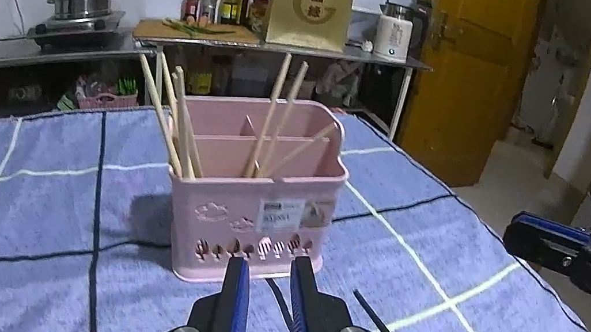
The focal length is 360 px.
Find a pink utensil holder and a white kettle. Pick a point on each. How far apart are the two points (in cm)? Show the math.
Pink utensil holder: at (257, 199), depth ≈ 27.9 cm
White kettle: at (396, 33), depth ≈ 126.7 cm
Offset in the image plane ≈ 77.1 cm
Depth offset = 126.7 - 27.9 = 98.8 cm
Straight-line distance = √(offset in the image plane² + depth offset²) = √(77.1² + 98.8²) = 125.3 cm
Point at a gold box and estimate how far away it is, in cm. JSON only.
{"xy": [312, 10], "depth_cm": 115.2}
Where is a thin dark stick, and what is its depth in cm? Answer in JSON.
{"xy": [373, 317], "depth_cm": 29.9}
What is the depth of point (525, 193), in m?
2.10
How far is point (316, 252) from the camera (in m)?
0.34
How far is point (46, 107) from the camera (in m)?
1.13
